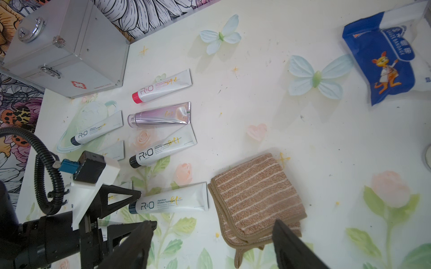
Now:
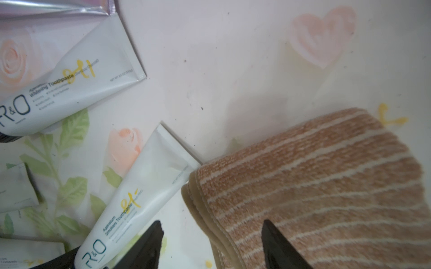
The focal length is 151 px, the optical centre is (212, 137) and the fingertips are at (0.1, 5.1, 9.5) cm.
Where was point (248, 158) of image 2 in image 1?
[232, 170]
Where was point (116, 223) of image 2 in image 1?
[164, 202]
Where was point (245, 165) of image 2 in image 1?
[231, 172]
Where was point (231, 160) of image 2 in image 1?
[227, 171]
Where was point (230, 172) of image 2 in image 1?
[226, 175]
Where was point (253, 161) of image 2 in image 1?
[234, 170]
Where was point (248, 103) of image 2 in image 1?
[234, 152]
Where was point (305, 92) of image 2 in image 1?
[254, 148]
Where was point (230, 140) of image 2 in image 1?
[227, 166]
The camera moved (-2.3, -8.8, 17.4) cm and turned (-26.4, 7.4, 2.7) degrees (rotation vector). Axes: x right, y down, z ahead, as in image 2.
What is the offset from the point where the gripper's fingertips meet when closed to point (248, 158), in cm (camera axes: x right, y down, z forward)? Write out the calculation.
In image 1: (232, 170)
Lens distortion: small
Without the rotation = (232, 170) rotated by (26.4, -7.4, -2.7) degrees = (212, 99)
Disparity in y = 99 − 158 = -59 px
Pixels from centre = 99 − 137 = -38 px
Depth = (focal length × move down − pixels from centre × move ahead) / disparity = (151 × (-8.8) − (-38) × 17.4) / (-59) = (-1328.8 − (-661.2)) / (-59) = -667.6 / (-59) = 11.3 cm
Right of the camera ≈ 2.7 cm
Down from the camera ≈ 1.4 cm
From the fingertips = (right, down, depth) − fingertips = (2.7, 1.4, 11.3) − (0.1, 5.1, 9.5) = (2.6, -3.7, 1.8) cm
Would the fingertips close on that exact spot? no
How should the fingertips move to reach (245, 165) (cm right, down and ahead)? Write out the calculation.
In image 1: (231, 172)
Lens distortion: small
Without the rotation = (231, 172) rotated by (26.4, -7.4, -2.7) degrees = (211, 101)
Disparity in y = 101 − 165 = -64 px
Pixels from centre = 101 − 137 = -36 px
Depth = (focal length × move down − pixels from centre × move ahead) / disparity = (151 × (-8.8) − (-36) × 17.4) / (-64) = (-1328.8 − (-626.4)) / (-64) = -702.4 / (-64) = 11.0 cm
Right of the camera = (x − centre x) × depth / focal length = (245 − 212) × 11.0 / 151 = 2.4 cm
Down from the camera = (y − centre y) × depth / focal length = (165 − 137) × 11.0 / 151 = 2.0 cm
From the fingertips = (right, down, depth) − fingertips = (2.4, 2.0, 11.0) − (0.1, 5.1, 9.5) = (2.3, -3.1, 1.5) cm
Would the fingertips close on that exact spot? no
